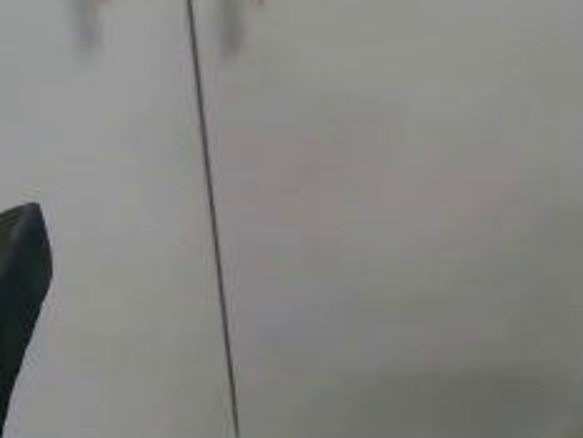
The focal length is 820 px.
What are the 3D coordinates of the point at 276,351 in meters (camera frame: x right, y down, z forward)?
(-0.012, 0.105, 0.645)

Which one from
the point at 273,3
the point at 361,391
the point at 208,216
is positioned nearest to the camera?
the point at 273,3

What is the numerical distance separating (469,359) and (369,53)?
0.965ft

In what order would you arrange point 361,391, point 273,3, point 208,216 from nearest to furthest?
point 273,3
point 208,216
point 361,391

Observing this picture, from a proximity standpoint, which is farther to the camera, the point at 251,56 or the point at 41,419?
the point at 41,419

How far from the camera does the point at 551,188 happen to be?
54.1 centimetres

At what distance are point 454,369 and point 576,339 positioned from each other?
0.326 feet

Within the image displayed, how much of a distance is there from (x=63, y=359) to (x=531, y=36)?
0.424 metres

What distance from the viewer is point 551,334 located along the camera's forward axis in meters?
0.635

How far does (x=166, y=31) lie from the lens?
461mm

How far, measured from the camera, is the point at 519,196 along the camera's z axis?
545mm

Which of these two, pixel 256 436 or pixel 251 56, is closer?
pixel 251 56

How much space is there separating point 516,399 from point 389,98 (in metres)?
0.330

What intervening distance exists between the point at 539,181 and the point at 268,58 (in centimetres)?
19.7

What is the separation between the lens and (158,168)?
524mm

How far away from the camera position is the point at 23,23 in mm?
457

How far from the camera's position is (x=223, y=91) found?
0.487 meters

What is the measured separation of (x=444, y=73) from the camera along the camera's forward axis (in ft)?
1.581

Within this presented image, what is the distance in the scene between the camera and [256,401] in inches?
27.20

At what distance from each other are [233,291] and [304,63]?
19.4 centimetres

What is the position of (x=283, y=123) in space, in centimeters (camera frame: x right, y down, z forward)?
(-0.5, -5.8, 50.4)

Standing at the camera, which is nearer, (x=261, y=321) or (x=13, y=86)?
(x=13, y=86)

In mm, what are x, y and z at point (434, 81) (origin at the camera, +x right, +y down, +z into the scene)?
(84, -81, 486)
